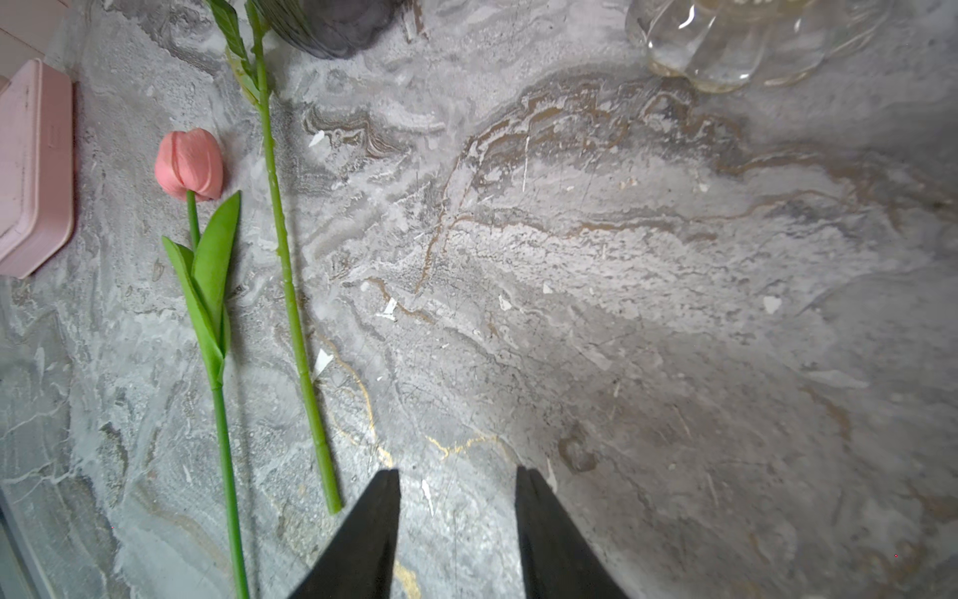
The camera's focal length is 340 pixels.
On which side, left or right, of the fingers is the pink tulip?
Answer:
left
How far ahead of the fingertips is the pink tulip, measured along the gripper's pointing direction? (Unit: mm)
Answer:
162 mm
